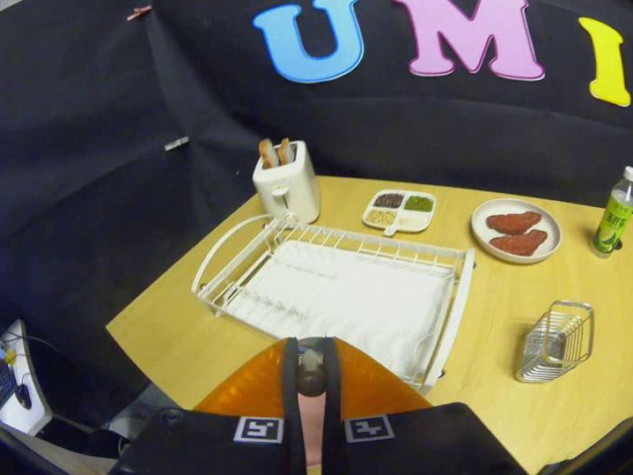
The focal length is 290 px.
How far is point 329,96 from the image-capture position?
0.712 meters

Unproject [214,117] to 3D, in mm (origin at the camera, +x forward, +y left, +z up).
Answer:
(924, 374, 498)

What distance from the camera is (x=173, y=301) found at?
558mm

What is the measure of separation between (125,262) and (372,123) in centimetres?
98.4

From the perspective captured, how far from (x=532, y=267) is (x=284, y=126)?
809 mm

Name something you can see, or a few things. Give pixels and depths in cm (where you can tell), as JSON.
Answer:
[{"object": "dish rack", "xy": [350, 293], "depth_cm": 47.9}, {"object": "table", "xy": [518, 389], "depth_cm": 26.4}, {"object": "wire basket", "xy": [557, 341]}, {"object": "orange plate", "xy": [262, 389], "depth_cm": 9.2}]

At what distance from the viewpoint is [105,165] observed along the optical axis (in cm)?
75.6

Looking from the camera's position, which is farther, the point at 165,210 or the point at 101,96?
the point at 165,210

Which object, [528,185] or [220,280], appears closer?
[220,280]

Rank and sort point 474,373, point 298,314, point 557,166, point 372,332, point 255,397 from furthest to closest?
1. point 557,166
2. point 298,314
3. point 372,332
4. point 474,373
5. point 255,397

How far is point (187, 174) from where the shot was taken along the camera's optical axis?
3.326 ft

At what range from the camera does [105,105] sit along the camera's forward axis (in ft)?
2.220

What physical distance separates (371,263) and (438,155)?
0.426 meters

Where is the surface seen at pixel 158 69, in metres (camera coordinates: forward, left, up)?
(0.776, 0.589, 0.709)

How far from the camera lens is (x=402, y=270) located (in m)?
0.490

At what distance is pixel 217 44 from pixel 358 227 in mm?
799

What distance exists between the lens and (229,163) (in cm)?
105.1

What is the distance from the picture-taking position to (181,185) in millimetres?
1004
